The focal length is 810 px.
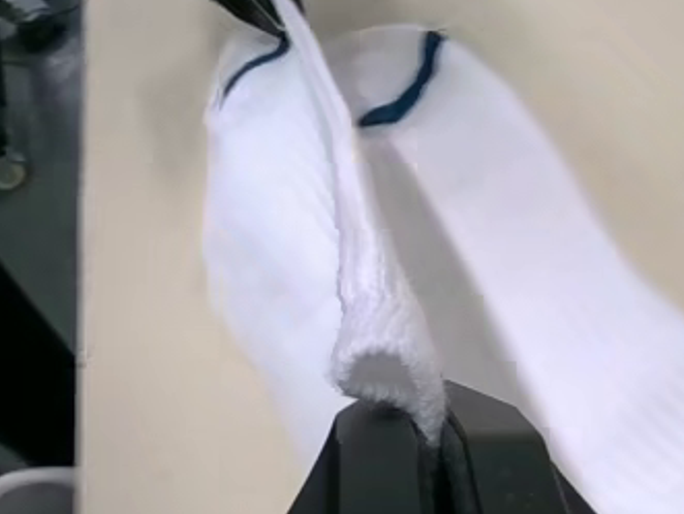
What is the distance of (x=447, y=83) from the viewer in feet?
0.80

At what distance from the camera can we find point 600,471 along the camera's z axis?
0.16 m

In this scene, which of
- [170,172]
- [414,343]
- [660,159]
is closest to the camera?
[414,343]

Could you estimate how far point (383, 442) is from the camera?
7.5cm

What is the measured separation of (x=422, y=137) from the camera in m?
0.23

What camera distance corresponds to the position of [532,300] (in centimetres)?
19.0

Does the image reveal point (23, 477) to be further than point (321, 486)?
Yes

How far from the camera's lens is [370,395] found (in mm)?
86

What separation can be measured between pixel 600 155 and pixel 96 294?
0.16 metres

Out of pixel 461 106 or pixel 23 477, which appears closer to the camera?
pixel 461 106

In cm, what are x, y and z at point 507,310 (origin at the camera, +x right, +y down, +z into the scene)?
(3.9, 1.3, 19.0)

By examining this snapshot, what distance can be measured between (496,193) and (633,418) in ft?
0.24

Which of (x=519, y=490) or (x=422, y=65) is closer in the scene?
(x=519, y=490)

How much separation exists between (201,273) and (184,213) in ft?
0.10

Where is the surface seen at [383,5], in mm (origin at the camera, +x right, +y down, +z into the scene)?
(15, -90, 299)

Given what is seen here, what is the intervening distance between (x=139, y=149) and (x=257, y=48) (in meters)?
0.07

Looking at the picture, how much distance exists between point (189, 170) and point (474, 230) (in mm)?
114

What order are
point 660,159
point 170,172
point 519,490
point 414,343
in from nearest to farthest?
1. point 519,490
2. point 414,343
3. point 660,159
4. point 170,172

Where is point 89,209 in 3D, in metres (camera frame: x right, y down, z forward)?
(-0.089, -0.016, 0.289)

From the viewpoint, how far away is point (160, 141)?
11.78 inches

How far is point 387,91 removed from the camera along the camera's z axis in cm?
24.5

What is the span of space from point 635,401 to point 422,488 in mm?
108

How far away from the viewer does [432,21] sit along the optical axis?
11.03 inches
